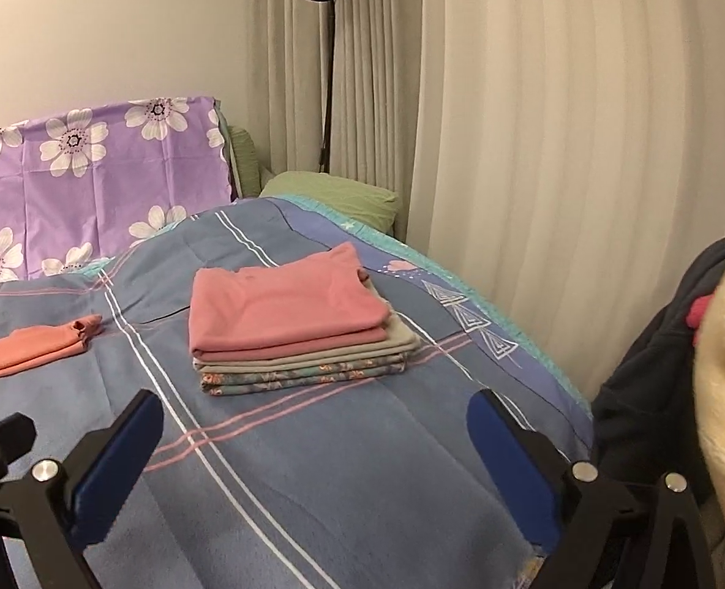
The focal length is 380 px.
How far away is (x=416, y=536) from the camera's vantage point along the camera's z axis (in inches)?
8.91

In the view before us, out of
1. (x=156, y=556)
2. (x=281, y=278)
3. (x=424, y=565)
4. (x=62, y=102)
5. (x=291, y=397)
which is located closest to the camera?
(x=156, y=556)

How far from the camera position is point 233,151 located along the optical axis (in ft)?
4.067

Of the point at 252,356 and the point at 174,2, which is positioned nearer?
the point at 252,356

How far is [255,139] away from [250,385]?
1413 mm

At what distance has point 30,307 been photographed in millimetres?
539

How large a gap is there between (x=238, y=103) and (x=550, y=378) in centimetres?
155.0

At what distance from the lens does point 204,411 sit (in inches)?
11.33

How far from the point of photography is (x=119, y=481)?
0.225 ft

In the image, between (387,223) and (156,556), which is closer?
(156,556)

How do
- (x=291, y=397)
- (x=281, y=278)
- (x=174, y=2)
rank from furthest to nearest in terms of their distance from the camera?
(x=174, y=2)
(x=281, y=278)
(x=291, y=397)

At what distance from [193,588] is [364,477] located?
15.2cm

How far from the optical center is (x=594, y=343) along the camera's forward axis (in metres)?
0.782

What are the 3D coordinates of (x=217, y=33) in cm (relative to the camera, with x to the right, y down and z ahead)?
(-57.9, -110.9, 122.6)

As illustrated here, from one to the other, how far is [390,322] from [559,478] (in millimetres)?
322

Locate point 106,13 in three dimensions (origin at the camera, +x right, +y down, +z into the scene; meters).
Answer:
(-0.898, -1.046, 0.846)

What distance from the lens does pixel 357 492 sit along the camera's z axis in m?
0.253

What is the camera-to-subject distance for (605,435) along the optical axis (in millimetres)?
332

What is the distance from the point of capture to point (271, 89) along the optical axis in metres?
1.329

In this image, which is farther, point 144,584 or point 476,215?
point 476,215

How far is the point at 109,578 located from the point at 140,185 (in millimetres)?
1142

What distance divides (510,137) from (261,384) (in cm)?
77.6

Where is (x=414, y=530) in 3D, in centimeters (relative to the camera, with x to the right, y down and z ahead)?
(4.2, 16.8, 23.1)
